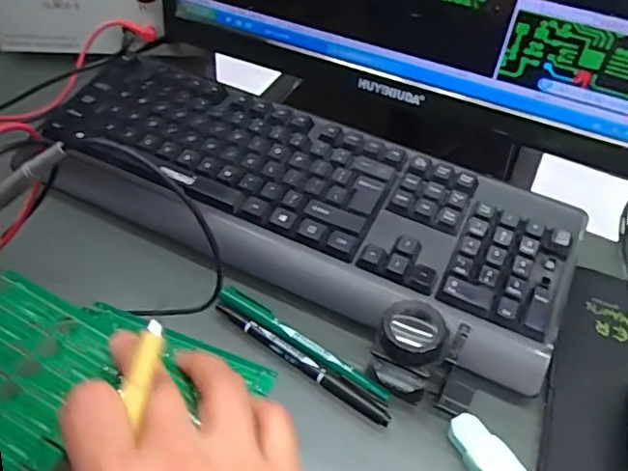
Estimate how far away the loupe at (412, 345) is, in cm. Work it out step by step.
Opposite edges: (429, 304), (386, 389)
Real span across the view ≈ 6.0 cm
Span in pixels = sqrt((429 - 386)^2 + (389 - 304)^2) = 95 px
Focal length ≈ 590 px
Distance from the camera = focal length * real span / span in pixels = 590 * 6.0 / 95 = 37.3 cm
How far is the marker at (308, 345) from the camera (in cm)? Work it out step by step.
Opposite edges: (221, 290), (389, 396)
Real span across the view ≈ 13.4 cm
Span in pixels = sqrt((389 - 221)^2 + (396 - 290)^2) = 199 px
Distance from the camera = focal length * real span / span in pixels = 590 * 13.4 / 199 = 39.7 cm
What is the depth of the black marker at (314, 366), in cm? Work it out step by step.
Opposite edges: (216, 305), (391, 421)
Real span across the view ≈ 13.9 cm
Span in pixels = sqrt((391 - 216)^2 + (421 - 305)^2) = 210 px
Distance from the camera = focal length * real span / span in pixels = 590 * 13.9 / 210 = 39.1 cm
